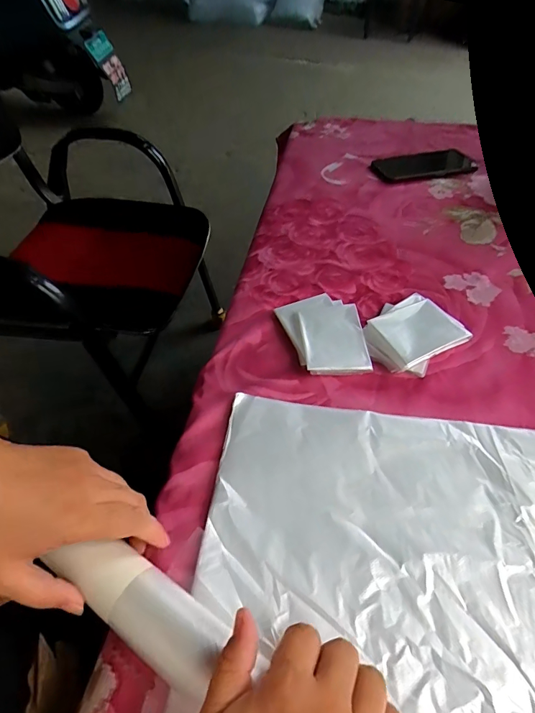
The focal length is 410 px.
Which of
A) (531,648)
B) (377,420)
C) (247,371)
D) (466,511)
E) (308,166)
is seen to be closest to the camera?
(531,648)

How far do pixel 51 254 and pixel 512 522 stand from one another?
0.83 meters

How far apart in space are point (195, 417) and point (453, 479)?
0.725ft

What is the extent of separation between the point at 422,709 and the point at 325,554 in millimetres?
95

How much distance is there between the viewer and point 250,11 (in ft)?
5.01

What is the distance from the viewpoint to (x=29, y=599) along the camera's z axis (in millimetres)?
234

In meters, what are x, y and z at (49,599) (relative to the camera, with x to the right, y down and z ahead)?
(-0.127, 0.142, 0.239)

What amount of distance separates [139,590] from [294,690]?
4.10 inches

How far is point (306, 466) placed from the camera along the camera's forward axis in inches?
13.03

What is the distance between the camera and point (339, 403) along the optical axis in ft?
1.25

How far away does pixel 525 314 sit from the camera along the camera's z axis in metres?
0.45

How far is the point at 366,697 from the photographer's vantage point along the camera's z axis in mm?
196

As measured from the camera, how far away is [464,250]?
52.2 centimetres

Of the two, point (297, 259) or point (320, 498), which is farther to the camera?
point (297, 259)

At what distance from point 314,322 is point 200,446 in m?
0.17

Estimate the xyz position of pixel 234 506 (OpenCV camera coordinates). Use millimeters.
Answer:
(-25, 114, 311)

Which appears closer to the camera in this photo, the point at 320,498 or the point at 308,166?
the point at 320,498

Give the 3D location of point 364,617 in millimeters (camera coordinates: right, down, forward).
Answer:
(62, 168, 263)

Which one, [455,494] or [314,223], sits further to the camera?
[314,223]

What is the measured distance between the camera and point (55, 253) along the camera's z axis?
78.8 cm

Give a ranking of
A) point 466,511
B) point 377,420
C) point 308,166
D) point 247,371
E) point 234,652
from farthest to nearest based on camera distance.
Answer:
point 308,166
point 247,371
point 377,420
point 466,511
point 234,652

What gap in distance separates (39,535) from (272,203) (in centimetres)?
52.9

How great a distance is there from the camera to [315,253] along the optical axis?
521mm
